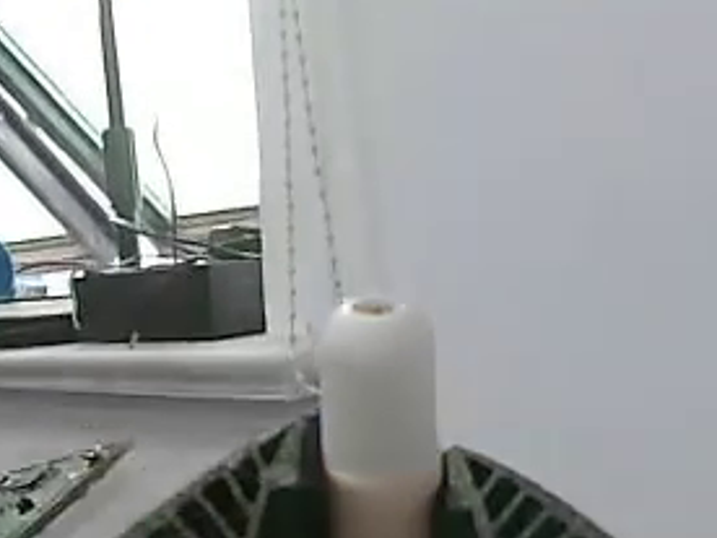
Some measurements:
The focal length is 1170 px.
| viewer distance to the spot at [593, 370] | 588 millimetres |
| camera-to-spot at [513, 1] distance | 625 millimetres |
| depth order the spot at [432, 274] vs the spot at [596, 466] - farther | the spot at [432, 274] |
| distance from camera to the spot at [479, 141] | 647 millimetres |
